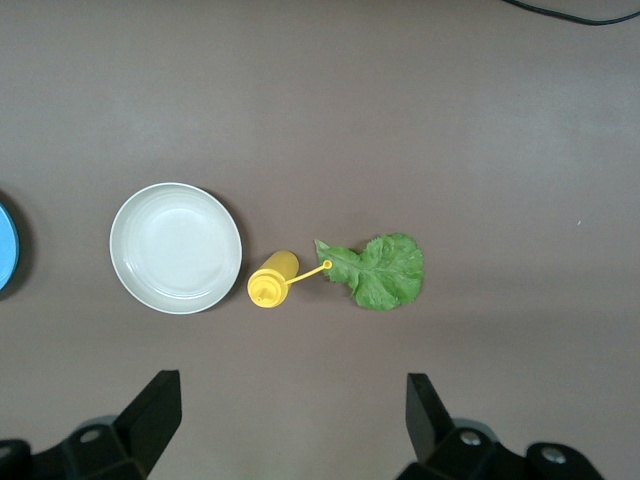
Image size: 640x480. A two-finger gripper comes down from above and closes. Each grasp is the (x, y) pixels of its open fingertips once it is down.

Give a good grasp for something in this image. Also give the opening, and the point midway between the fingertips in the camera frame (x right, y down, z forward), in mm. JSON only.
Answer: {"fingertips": [[273, 317], [279, 250]], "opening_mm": 84, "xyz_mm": [-56, 52, 466]}

